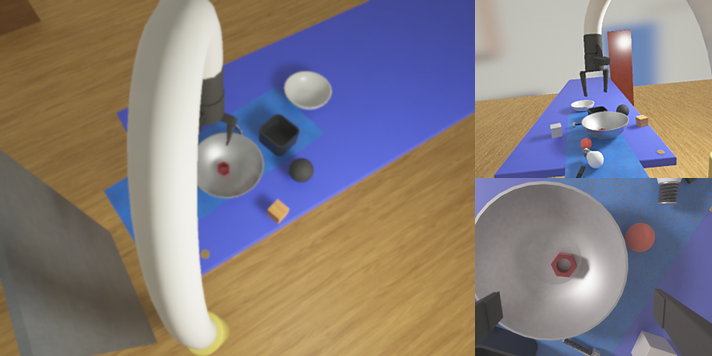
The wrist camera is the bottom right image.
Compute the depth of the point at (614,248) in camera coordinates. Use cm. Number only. 25.1
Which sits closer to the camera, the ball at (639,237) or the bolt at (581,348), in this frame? ball
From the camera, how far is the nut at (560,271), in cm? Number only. 28.2
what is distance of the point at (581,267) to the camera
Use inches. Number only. 11.6
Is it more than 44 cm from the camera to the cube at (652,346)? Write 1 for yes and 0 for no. 0
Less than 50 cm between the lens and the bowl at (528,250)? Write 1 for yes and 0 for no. 1
